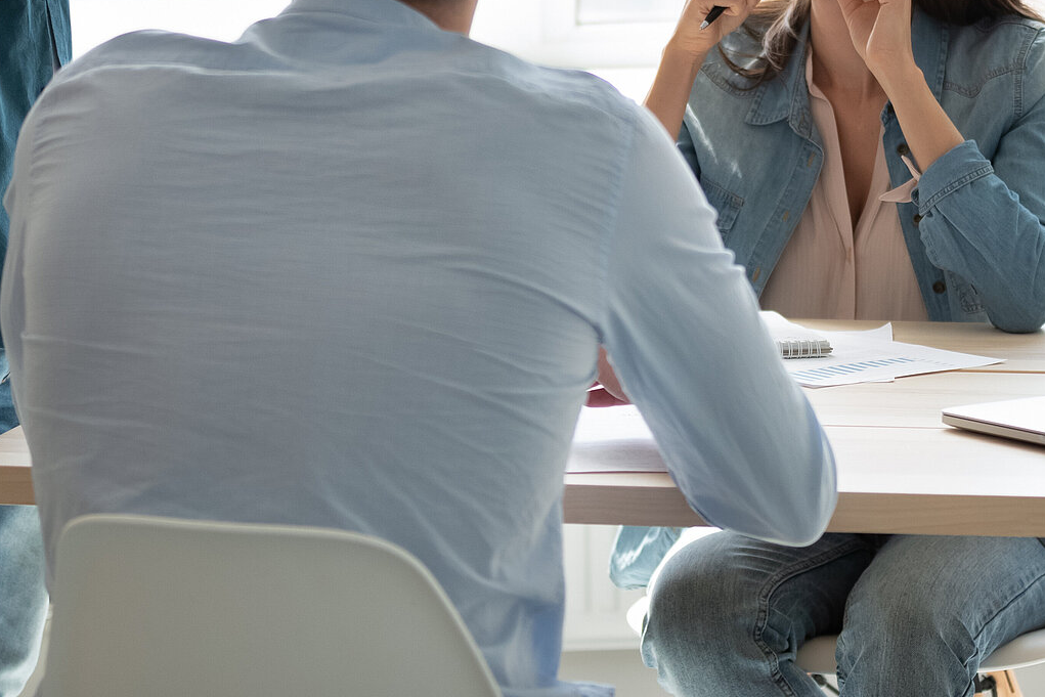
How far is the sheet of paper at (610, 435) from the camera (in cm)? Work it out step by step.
Edges: (566, 464), (665, 464)
True span: about 8.4 cm
Span in the image = 665 - 566 = 99 px
Focal length: about 4490 px
Depth = focal length * true span / span in the image = 4490 * 8.4 / 99 = 381.0 cm
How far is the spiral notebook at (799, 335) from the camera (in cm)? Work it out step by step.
Edges: (760, 316), (832, 349)
True span: about 7.2 cm
Span in the image = sqrt((832 - 760)^2 + (349 - 316)^2) = 79 px
Depth = focal length * true span / span in the image = 4490 * 7.2 / 79 = 409.2 cm
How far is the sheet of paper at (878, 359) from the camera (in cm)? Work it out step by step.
Edges: (802, 385), (994, 357)
True span: about 17.6 cm
Span in the image = sqrt((994 - 802)^2 + (385 - 357)^2) = 194 px
Depth = focal length * true span / span in the image = 4490 * 17.6 / 194 = 407.3 cm
